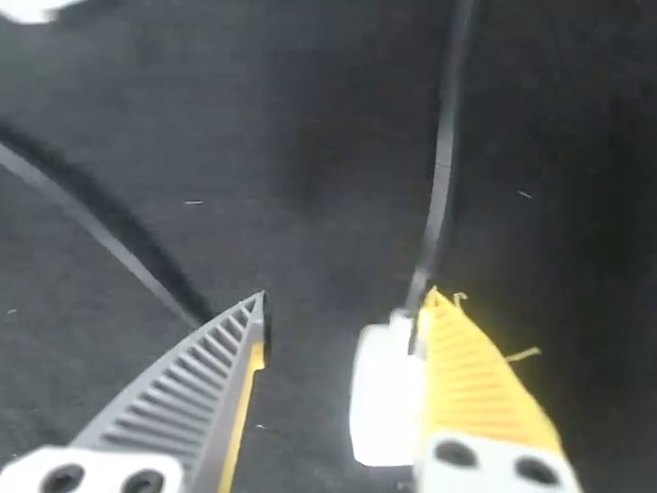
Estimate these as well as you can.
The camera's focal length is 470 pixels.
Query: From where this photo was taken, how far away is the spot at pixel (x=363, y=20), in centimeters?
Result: 12.2 centimeters
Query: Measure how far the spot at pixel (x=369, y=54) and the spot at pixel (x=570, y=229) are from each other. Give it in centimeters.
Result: 8.3 centimeters
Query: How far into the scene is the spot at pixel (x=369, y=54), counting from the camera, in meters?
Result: 0.125 meters
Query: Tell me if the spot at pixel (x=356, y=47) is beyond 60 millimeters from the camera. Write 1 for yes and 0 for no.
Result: 1
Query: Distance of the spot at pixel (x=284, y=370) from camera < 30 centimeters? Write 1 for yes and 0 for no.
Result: 1
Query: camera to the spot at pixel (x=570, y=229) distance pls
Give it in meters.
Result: 0.147 meters
